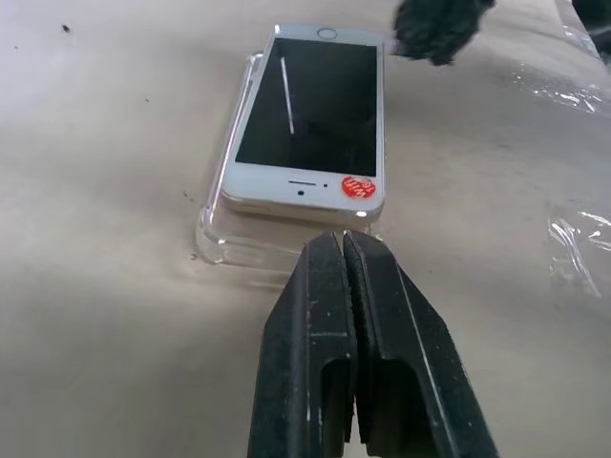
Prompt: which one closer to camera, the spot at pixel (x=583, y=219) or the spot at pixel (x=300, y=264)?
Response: the spot at pixel (x=300, y=264)

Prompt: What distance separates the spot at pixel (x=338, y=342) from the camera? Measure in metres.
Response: Estimated at 0.059 meters.

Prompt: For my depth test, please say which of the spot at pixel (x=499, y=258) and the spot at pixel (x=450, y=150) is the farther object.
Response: The spot at pixel (x=450, y=150) is deeper.

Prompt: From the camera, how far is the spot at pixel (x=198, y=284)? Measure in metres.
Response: That's 0.102 meters.

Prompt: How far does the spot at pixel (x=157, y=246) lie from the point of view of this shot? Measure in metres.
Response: It's about 0.108 meters away.

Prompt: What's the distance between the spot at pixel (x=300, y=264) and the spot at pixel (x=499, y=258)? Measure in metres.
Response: Just about 0.072 meters.

